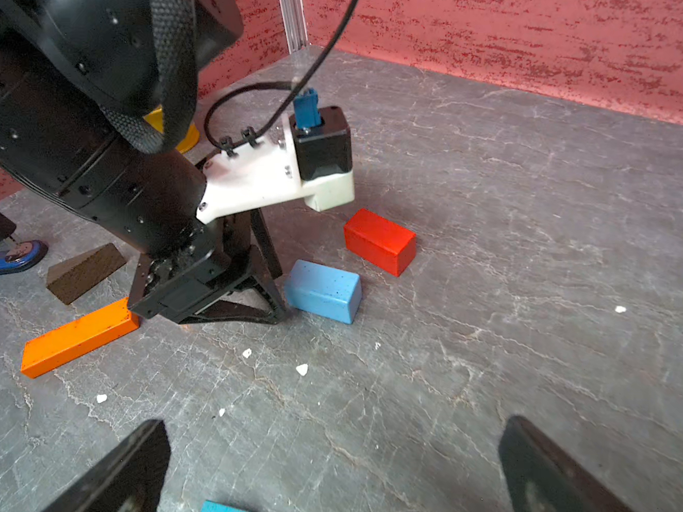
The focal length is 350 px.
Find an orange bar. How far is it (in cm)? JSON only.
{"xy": [54, 349], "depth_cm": 29.0}
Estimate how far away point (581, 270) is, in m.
0.29
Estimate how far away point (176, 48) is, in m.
0.12
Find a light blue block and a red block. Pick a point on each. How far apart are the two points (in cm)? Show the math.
Light blue block: pixel (322, 288), depth ≈ 27.4 cm
Red block: pixel (377, 240), depth ≈ 30.0 cm
Gap across the image ≈ 5.9 cm
Depth gap = 30.0 - 27.4 = 2.6 cm
Straight-line distance = sqrt(gap across the image^2 + depth gap^2) = sqrt(5.9^2 + 2.6^2) = 6.4 cm
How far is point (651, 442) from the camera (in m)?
0.20
